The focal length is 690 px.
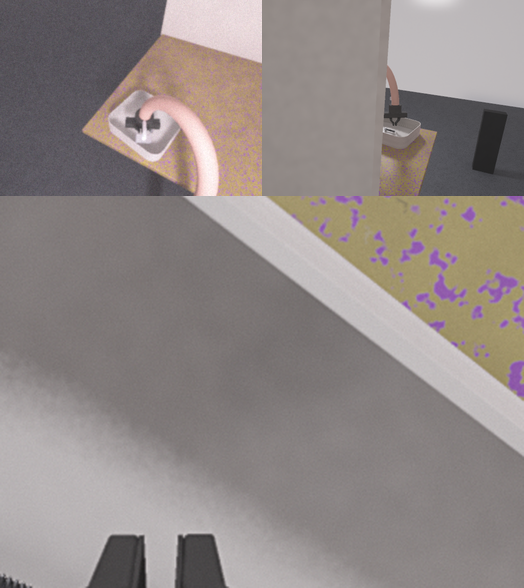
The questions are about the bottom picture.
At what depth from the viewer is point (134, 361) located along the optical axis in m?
0.158

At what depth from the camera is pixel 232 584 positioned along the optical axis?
0.188 metres

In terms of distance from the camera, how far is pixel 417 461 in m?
0.178

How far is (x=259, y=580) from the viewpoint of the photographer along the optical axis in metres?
0.188

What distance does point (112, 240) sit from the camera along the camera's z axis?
5.74 inches

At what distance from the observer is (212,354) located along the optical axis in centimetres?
15.9

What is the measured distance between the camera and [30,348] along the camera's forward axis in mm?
154

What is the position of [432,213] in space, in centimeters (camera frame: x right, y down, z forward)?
(3.8, -3.9, 15.5)

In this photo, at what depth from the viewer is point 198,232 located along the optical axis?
0.483 feet

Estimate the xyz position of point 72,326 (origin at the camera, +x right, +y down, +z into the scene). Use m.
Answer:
(-0.043, -0.015, 0.153)

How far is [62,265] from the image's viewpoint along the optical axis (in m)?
0.147

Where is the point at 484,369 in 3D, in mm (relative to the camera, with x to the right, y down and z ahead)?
(54, -6, 173)
